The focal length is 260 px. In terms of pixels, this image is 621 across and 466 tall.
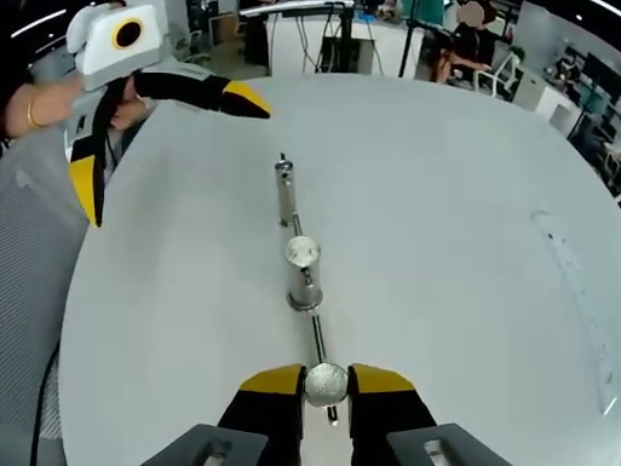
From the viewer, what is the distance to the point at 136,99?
169 millimetres

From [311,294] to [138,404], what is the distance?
6.42 inches

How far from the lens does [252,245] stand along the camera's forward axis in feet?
0.704

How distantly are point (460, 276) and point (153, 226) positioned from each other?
300 mm

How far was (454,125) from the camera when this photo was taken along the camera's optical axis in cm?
36.7

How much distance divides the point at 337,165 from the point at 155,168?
9.22 inches

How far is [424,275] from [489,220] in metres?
0.123

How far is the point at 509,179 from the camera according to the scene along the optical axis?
287mm

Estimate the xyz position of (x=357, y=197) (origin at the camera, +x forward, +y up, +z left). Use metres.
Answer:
(0.249, 0.035, -0.047)

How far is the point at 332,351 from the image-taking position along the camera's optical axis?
162mm

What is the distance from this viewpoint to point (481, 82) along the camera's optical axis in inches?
60.88

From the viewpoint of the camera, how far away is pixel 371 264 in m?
0.204

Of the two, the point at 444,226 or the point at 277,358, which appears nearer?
the point at 277,358

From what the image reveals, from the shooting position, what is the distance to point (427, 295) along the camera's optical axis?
0.186m

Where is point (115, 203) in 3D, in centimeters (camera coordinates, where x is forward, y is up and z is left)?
(25.1, 4.1, 24.4)

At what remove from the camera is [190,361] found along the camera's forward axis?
15.4 centimetres

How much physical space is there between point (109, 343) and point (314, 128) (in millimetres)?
342

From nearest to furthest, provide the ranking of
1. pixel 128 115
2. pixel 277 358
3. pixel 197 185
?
pixel 277 358, pixel 128 115, pixel 197 185

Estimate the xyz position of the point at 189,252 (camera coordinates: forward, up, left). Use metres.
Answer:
(0.210, -0.016, 0.108)

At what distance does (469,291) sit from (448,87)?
22.54 inches

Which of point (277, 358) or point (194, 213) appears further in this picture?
point (194, 213)

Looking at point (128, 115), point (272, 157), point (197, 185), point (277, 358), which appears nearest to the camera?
point (277, 358)

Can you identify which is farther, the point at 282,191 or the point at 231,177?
the point at 231,177
